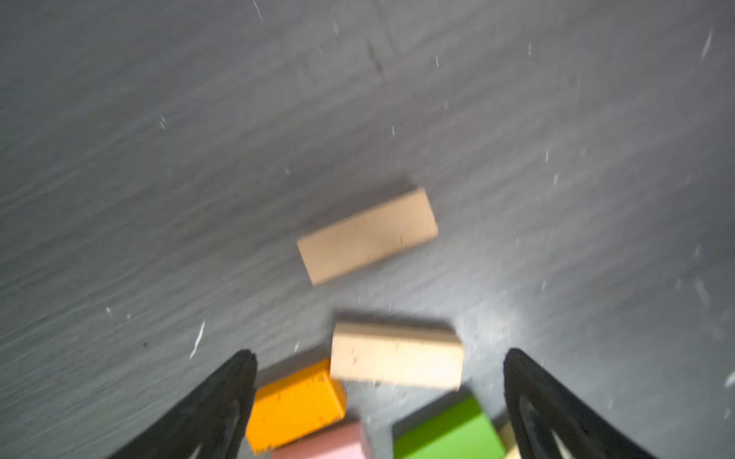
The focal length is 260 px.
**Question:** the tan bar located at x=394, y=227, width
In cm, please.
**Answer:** approx. 2.6 cm

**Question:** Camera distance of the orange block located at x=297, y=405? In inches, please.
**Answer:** approx. 5.8 in

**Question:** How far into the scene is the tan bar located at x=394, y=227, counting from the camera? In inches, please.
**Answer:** approx. 5.5 in

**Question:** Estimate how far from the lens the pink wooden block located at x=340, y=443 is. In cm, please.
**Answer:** approx. 15.0 cm

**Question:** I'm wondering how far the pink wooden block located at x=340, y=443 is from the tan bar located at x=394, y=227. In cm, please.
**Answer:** approx. 12.4 cm

